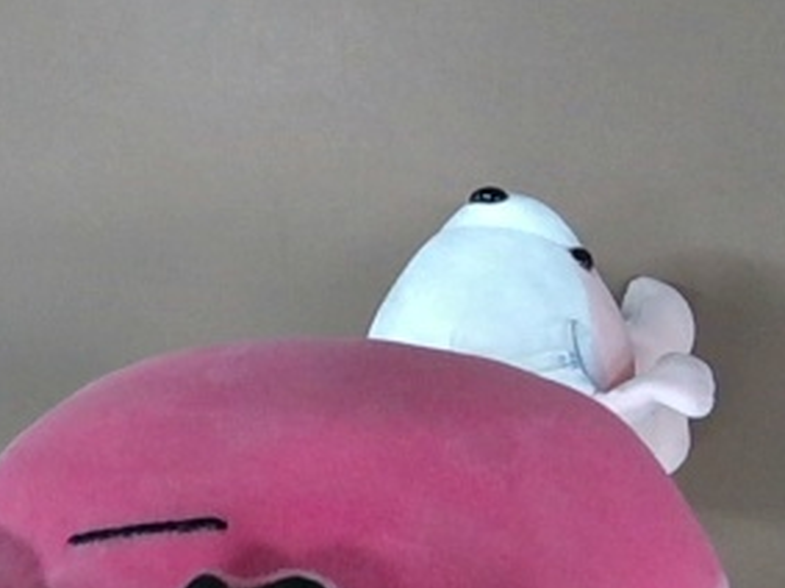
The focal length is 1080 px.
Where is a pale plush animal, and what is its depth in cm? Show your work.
Position in the image: (506, 287)
Edges: (419, 252), (715, 385)
Apparent span = sqrt((715 - 419)^2 + (385 - 252)^2) = 325 px
Real span ≈ 11.9 cm
Depth = focal length * real span / apparent span = 1080 * 11.9 / 325 = 39.5 cm
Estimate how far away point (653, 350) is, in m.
0.48
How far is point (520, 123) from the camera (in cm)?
55.0
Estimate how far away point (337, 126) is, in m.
0.61
